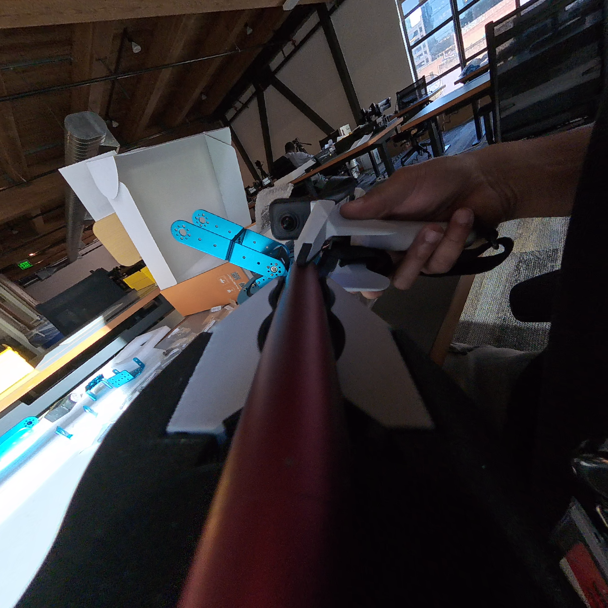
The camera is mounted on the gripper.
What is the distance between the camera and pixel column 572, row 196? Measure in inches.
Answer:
7.2 inches.
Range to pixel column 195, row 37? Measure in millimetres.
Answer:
4332 millimetres.
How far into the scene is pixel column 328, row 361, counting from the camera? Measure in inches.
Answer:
2.8 inches.
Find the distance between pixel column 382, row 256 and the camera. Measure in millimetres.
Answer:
210 millimetres.
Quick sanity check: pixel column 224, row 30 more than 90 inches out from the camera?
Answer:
Yes.
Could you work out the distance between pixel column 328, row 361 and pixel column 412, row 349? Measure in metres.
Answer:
0.034 metres.
